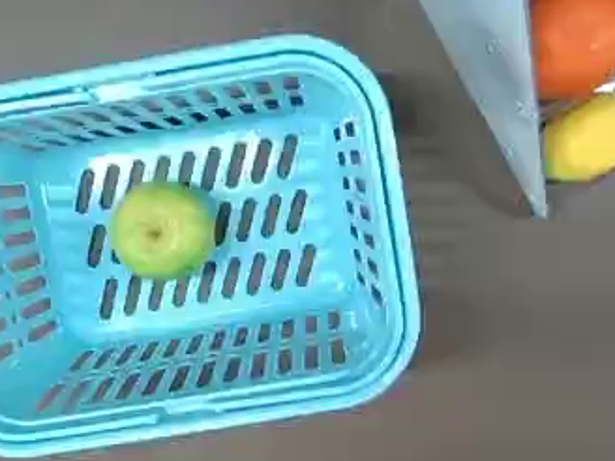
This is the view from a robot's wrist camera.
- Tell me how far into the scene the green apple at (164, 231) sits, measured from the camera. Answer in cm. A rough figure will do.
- 57 centimetres.
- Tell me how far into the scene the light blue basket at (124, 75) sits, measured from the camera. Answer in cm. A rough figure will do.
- 45 centimetres.
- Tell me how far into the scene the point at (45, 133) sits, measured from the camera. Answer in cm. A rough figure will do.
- 53 centimetres.
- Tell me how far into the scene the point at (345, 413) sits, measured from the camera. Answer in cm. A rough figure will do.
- 64 centimetres.
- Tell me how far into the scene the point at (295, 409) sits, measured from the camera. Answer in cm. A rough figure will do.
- 46 centimetres.
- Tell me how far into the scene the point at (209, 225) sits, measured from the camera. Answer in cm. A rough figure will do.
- 58 centimetres.
